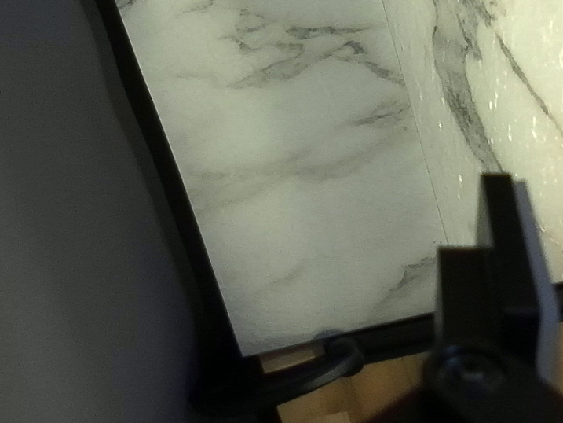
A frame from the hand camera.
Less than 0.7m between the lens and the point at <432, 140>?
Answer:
Yes
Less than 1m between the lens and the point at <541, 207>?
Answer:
Yes
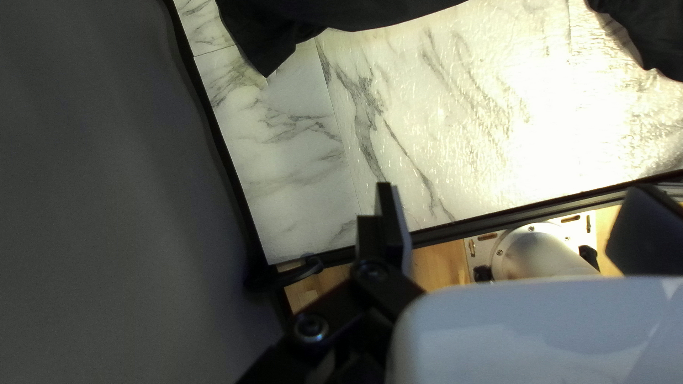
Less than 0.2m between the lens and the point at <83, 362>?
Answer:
No
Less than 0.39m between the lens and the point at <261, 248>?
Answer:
No
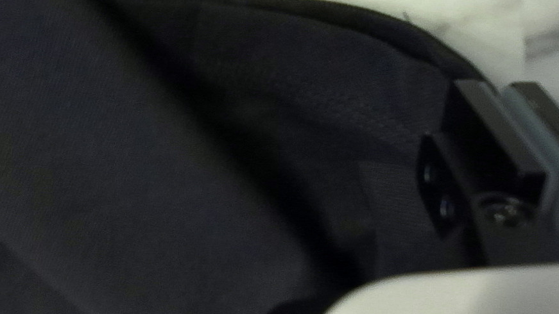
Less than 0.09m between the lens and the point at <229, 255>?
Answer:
No
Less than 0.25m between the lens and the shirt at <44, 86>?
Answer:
Yes
